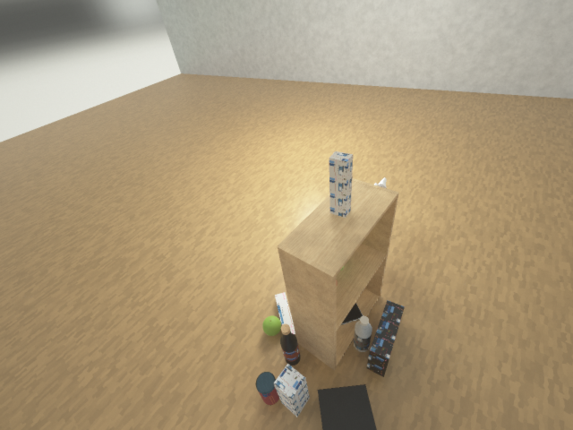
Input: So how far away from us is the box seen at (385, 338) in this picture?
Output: 92.4 cm
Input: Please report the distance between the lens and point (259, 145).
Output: 245.0 cm
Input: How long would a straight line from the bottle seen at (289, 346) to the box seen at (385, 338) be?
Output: 32.3 cm
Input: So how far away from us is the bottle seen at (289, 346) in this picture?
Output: 94.2 cm
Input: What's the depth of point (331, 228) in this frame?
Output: 76.1 cm
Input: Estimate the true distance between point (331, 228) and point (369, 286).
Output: 56.7 cm
